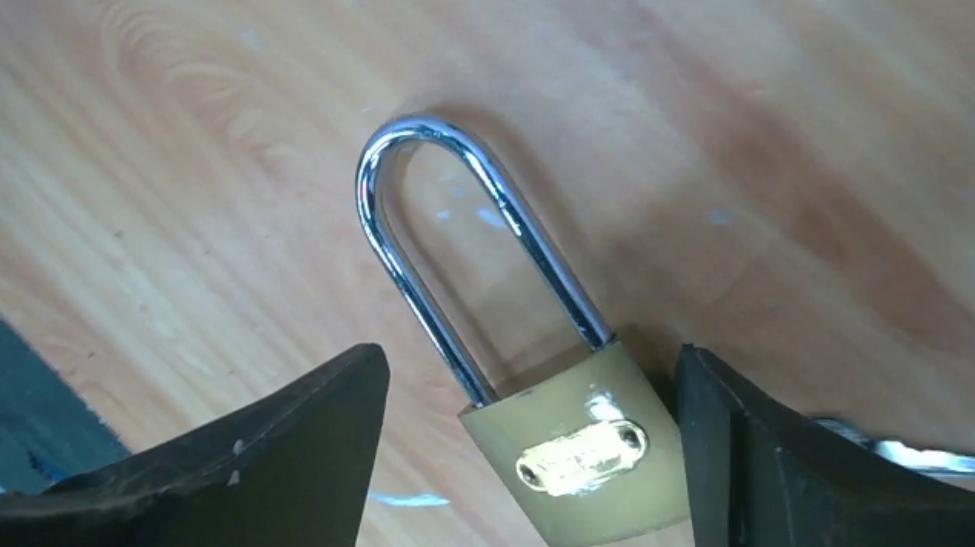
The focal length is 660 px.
1. The padlock stays where it is. Does the shackle need to move up or down in the image to get there?
a. up
b. down
b
2. Please say whether the padlock appears left or right of the shackle in the photo.
a. left
b. right
b
